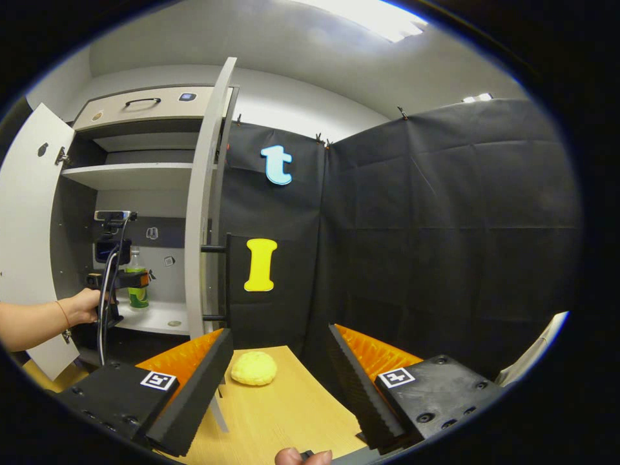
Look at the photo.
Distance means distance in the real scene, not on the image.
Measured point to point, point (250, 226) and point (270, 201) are 186mm apart.
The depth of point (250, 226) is 1021mm.
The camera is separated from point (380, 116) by 2828mm.
